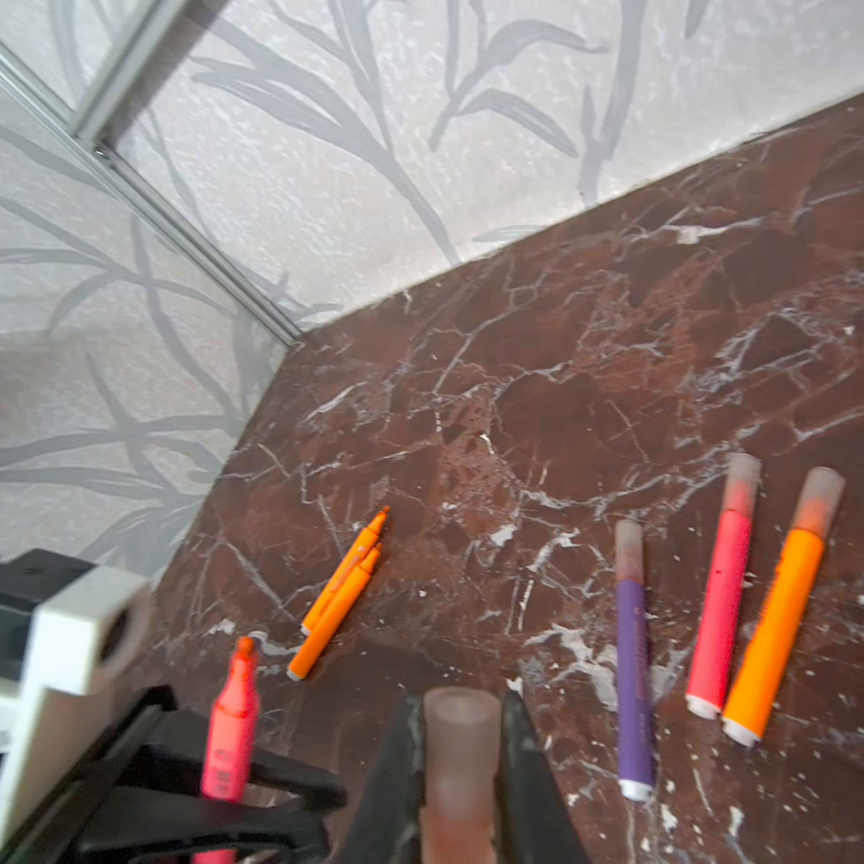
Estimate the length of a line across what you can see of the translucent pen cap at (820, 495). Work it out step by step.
Actual span ≈ 3.3 cm
Opposite edges: (808, 531), (829, 469)
Apparent span = √((829 - 808)² + (531 - 469)²) = 65 px
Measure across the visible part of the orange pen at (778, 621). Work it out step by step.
Actual span ≈ 13.3 cm
Opposite edges: (737, 740), (831, 470)
Apparent span = √((831 - 737)² + (740 - 470)²) = 286 px
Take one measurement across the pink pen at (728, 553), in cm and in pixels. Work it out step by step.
Actual span ≈ 13.3 cm
Opposite edges: (702, 717), (744, 453)
Apparent span = √((744 - 702)² + (717 - 453)²) = 267 px
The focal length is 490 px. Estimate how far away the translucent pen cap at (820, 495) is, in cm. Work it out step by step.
Depth = focal length · actual span / apparent span = 490 · 3.3 / 65 = 24.9 cm
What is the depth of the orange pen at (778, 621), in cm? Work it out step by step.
Depth = focal length · actual span / apparent span = 490 · 13.3 / 286 = 22.8 cm
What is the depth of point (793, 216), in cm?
36.8
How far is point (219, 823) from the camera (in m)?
0.172
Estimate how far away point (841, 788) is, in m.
0.196
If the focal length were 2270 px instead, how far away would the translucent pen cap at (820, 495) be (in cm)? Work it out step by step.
Depth = focal length · actual span / apparent span = 2270 · 3.3 / 65 = 115.2 cm
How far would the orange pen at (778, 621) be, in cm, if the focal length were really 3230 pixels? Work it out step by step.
Depth = focal length · actual span / apparent span = 3230 · 13.3 / 286 = 150.2 cm
